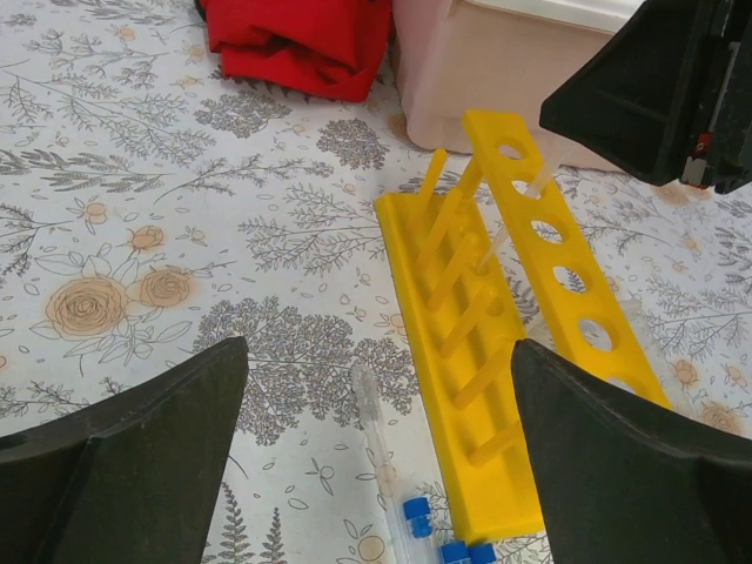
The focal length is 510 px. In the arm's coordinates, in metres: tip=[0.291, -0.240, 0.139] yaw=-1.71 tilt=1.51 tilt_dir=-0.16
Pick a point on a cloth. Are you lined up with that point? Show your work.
Cloth: pixel (301, 44)
Spot straight below the gripper: (316, 478)
Gap right in the picture ≈ -0.047 m
Gap up in the picture ≈ 0.326 m
Picture right, in the arm's axes = (cos(yaw), sin(yaw)) = (cos(-1.71), sin(-1.71)) = (-0.139, -0.990)
Picture up, in the arm's axes = (-sin(yaw), cos(yaw)) = (0.990, -0.139)
Move = gap right · picture right + gap up · picture up = -0.047 · (-0.139, -0.990) + 0.326 · (0.990, -0.139) = (0.329, 0.001) m
Goal = tip + move = (0.291, -0.240) + (0.329, 0.001) = (0.620, -0.239) m
Distance to move = √(0.329² + 0.001²) = 0.329 m
Lined up (within 0.02 m)? 0.329 ≥ 0.02, so no
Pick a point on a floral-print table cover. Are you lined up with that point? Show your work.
Floral-print table cover: pixel (132, 220)
Spot straight below the gripper: (316, 478)
Gap right in the picture ≈ -0.130 m
Gap up in the picture ≈ 0.148 m
Picture right, in the arm's axes = (cos(yaw), sin(yaw)) = (cos(-1.71), sin(-1.71)) = (-0.139, -0.990)
Picture up, in the arm's axes = (-sin(yaw), cos(yaw)) = (0.990, -0.139)
Move = gap right · picture right + gap up · picture up = -0.130 · (-0.139, -0.990) + 0.148 · (0.990, -0.139) = (0.165, 0.108) m
Goal = tip + move = (0.291, -0.240) + (0.165, 0.108) = (0.456, -0.132) m
Distance to move = √(0.165² + 0.108²) = 0.197 m
Lined up (within 0.02 m)? 0.197 ≥ 0.02, so no
